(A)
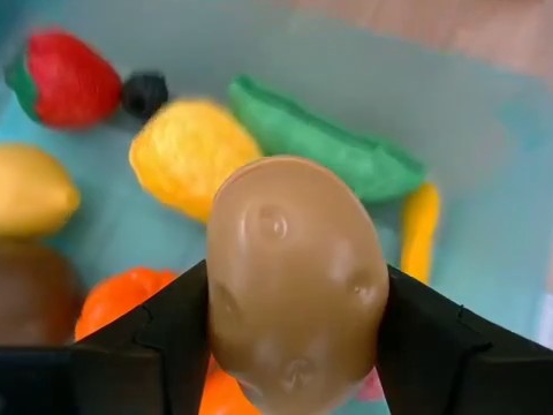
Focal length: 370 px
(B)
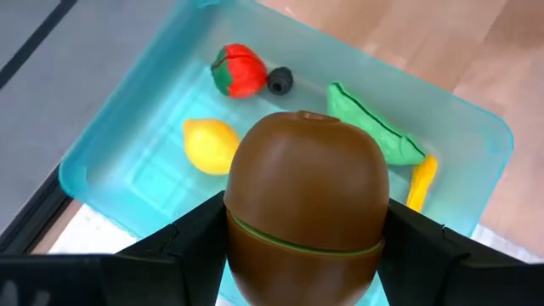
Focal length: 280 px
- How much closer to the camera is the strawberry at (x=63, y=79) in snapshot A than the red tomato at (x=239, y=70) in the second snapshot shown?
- 6.5 cm
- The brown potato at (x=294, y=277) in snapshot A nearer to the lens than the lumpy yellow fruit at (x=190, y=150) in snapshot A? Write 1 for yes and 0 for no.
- 1
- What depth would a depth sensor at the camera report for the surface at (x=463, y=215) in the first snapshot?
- about 19.3 cm
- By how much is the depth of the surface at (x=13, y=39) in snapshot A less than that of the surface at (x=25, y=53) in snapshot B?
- 95.3 cm
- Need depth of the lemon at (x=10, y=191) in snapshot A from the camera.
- about 13.5 cm
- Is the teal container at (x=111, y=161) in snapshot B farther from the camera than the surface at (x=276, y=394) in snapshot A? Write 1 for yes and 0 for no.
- 1
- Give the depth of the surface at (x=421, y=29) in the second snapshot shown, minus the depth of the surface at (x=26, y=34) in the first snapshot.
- 6.8 cm
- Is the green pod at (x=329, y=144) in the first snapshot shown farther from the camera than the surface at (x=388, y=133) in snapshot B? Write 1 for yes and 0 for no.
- 0
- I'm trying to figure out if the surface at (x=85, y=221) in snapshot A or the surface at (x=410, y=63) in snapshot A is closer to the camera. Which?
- the surface at (x=85, y=221) in snapshot A
